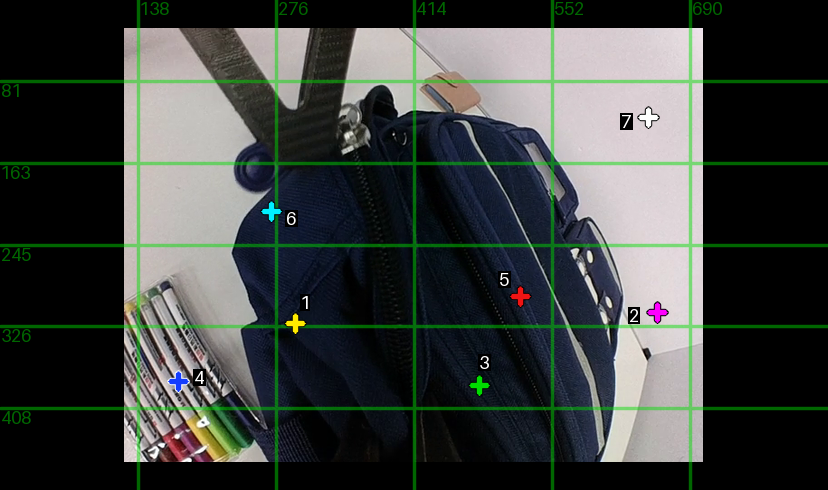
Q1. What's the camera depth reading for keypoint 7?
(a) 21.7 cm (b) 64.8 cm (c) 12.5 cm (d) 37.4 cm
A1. (d)

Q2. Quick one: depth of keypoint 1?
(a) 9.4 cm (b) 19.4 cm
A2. (a)

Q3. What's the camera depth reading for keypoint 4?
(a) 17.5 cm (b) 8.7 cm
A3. (a)

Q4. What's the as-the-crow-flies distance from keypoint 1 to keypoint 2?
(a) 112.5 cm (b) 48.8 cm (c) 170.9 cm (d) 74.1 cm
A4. (d)

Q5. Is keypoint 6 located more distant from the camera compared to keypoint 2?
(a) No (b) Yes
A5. (a)

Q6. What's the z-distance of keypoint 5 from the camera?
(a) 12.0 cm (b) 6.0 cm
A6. (a)

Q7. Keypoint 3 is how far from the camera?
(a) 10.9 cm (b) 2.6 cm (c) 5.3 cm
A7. (a)

